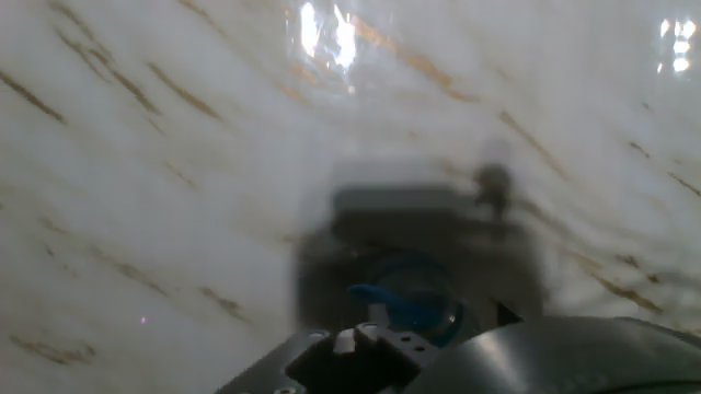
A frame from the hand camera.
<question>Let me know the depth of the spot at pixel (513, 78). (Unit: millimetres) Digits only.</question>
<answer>403</answer>
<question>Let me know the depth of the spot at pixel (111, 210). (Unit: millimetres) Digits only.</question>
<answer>415</answer>
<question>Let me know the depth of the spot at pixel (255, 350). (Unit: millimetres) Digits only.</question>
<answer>444</answer>
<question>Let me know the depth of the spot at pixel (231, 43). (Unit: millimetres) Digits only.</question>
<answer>393</answer>
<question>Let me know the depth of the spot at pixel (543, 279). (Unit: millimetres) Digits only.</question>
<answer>438</answer>
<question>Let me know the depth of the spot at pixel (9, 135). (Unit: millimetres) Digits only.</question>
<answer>403</answer>
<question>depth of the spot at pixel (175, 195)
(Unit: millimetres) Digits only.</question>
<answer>414</answer>
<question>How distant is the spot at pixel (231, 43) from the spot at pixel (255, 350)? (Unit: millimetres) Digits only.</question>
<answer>264</answer>
